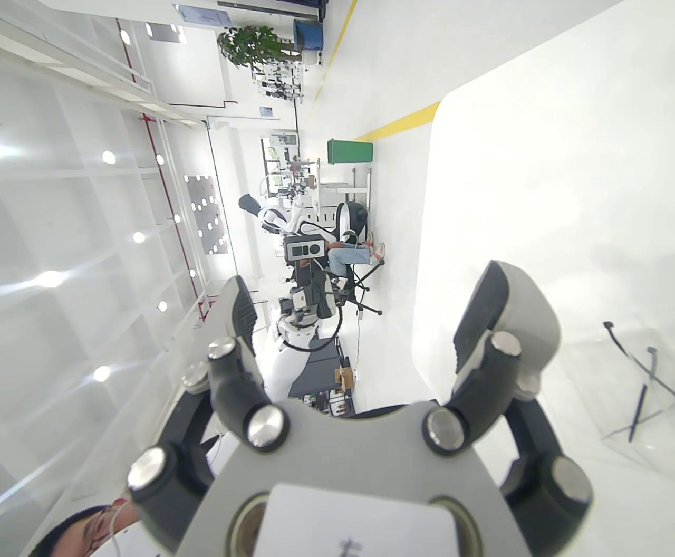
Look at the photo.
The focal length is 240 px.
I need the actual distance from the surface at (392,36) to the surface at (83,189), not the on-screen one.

5.64 m.

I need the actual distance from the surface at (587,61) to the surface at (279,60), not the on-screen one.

6.03 m.

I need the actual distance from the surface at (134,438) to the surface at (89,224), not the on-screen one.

4.18 m.

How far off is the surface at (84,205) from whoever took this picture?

4.15 m.

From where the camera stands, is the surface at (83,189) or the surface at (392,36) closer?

The surface at (392,36).

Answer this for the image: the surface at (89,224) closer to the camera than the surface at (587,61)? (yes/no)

No.

